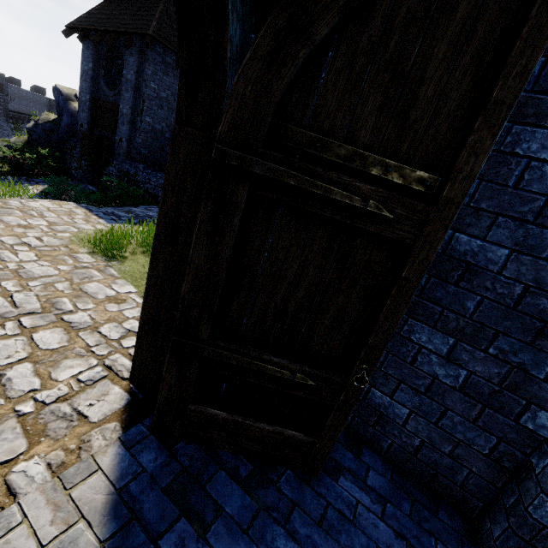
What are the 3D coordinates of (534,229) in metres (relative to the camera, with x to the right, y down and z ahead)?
(1.73, -0.30, 1.82)

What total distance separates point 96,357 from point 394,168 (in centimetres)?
296

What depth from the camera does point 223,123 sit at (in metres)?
1.38

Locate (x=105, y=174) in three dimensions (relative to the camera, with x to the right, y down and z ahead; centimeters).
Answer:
(-882, -523, 1437)

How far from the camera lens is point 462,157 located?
1383mm

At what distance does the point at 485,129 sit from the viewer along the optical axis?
1341 mm

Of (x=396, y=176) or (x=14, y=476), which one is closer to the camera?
(x=396, y=176)

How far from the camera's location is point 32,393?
2.12 meters

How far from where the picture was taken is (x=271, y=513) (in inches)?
73.0

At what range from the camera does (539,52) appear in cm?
124

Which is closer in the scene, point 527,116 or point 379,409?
point 527,116

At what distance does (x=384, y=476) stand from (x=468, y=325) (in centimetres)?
150

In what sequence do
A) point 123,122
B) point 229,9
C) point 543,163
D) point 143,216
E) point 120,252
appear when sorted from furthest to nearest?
1. point 123,122
2. point 143,216
3. point 120,252
4. point 543,163
5. point 229,9

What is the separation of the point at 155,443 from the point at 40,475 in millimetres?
655

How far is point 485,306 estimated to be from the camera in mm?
2010

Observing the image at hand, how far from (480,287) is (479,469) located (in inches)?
57.5

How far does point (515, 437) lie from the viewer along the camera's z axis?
2.02 metres

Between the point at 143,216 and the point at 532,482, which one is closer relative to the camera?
the point at 532,482

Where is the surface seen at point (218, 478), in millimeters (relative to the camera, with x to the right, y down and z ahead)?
(-394, 1457, 1955)

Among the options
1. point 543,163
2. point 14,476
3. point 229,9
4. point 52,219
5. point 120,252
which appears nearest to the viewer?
point 229,9

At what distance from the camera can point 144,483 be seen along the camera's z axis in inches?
70.3

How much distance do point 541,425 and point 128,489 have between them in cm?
283

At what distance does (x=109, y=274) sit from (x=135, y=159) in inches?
476
